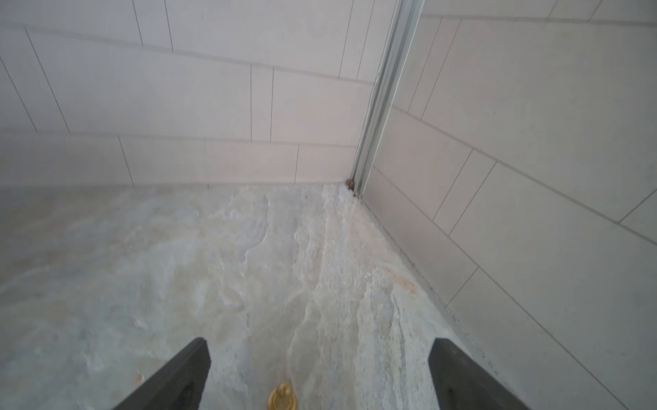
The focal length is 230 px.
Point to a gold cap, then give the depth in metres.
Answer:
(282, 397), 0.185 metres

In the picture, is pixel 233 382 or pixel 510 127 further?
pixel 510 127

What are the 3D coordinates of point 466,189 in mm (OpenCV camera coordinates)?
(209, -34, 327)

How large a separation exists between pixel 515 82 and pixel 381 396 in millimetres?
349

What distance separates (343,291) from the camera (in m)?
0.306

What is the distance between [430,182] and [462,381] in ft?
1.152

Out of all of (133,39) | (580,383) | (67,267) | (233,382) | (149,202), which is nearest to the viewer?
(233,382)

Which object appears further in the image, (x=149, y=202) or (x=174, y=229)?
(x=149, y=202)

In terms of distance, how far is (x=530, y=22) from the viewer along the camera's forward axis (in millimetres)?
245

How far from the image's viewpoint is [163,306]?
0.820ft

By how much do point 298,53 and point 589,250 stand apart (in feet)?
1.459

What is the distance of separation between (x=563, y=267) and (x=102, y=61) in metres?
0.607

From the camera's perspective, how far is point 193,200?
0.398 meters

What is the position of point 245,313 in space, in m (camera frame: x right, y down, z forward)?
(-0.083, 0.104, 0.260)

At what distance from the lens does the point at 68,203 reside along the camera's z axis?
1.128 ft

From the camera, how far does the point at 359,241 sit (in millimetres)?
387

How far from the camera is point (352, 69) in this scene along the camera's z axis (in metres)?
0.427

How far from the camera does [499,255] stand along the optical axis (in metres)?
0.294
